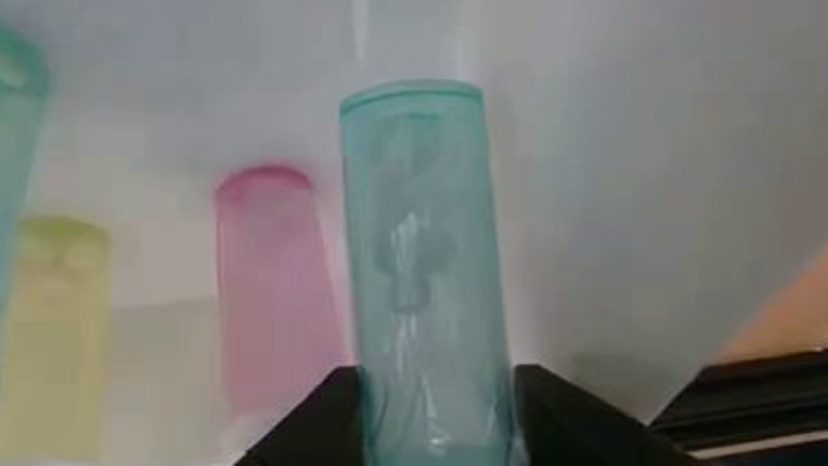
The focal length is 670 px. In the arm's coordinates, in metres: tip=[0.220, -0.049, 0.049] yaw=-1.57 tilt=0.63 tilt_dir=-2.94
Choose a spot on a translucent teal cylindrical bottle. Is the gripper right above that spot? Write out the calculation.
Translucent teal cylindrical bottle: pixel (428, 296)
Going straight down, the gripper lands at: (377, 135)
Gap right in the picture ≈ -0.002 m
Gap up in the picture ≈ 0.022 m (measured parallel to the ground, though from here the point appears below the landing spot)
Picture right, in the arm's axes = (cos(yaw), sin(yaw)) = (cos(-1.57), sin(-1.57)) = (0.001, -1.000)
Picture up, in the arm's axes = (-sin(yaw), cos(yaw)) = (1.000, 0.001)
Move = gap right * picture right + gap up * picture up = -0.002 * (0.001, -1.000) + 0.022 * (1.000, 0.001) = (0.022, 0.002) m
New position = tip + move = (0.220, -0.049) + (0.022, 0.002) = (0.242, -0.047) m
Length of the move = sqrt(0.022^2 + 0.002^2) = 0.022 m
Lined up (within 0.02 m)? 0.022 >= 0.02, so no
